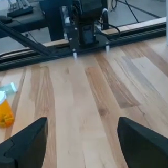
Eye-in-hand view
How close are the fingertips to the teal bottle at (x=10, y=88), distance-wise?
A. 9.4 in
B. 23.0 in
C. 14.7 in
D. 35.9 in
C.
